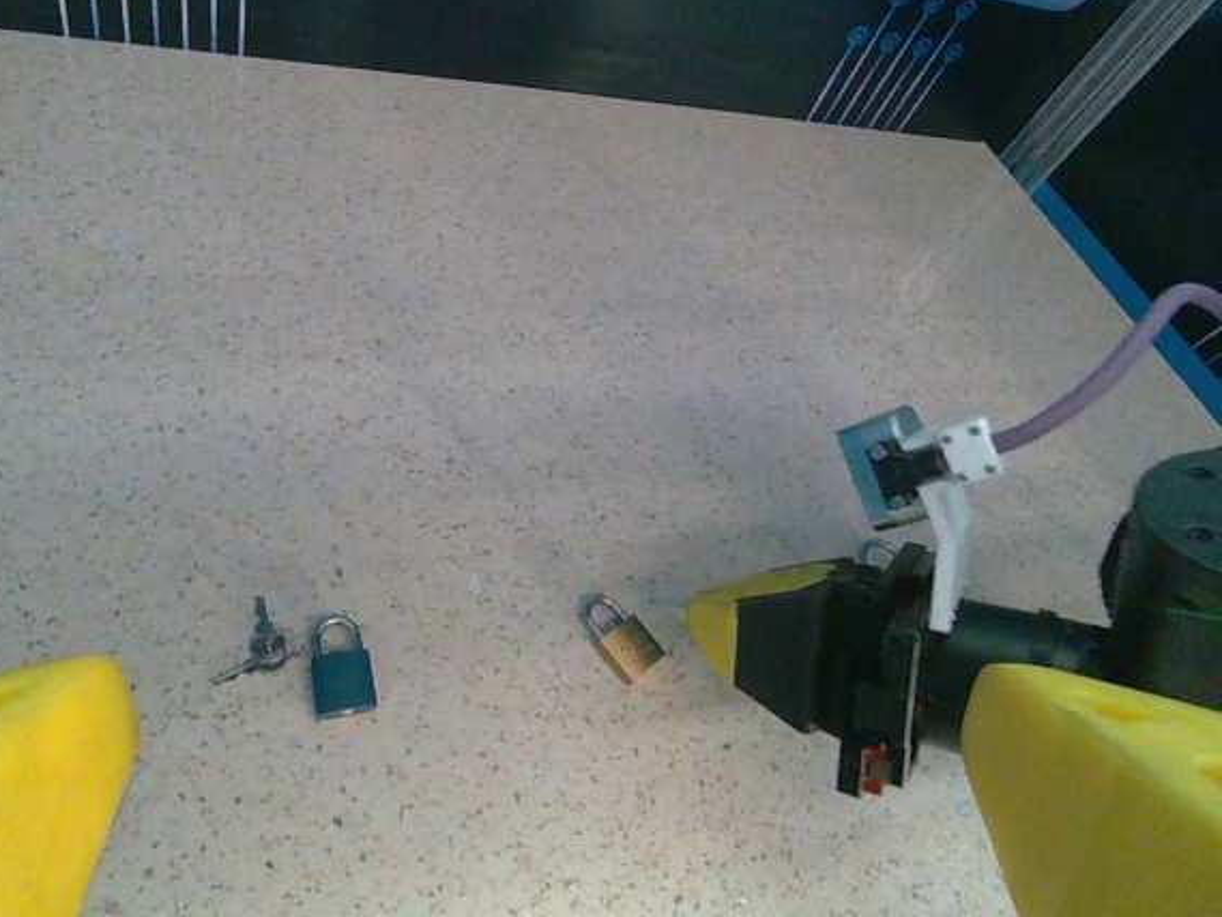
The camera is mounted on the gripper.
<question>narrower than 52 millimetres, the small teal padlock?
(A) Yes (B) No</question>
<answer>(A)</answer>
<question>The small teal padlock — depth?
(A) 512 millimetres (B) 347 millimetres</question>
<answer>(B)</answer>
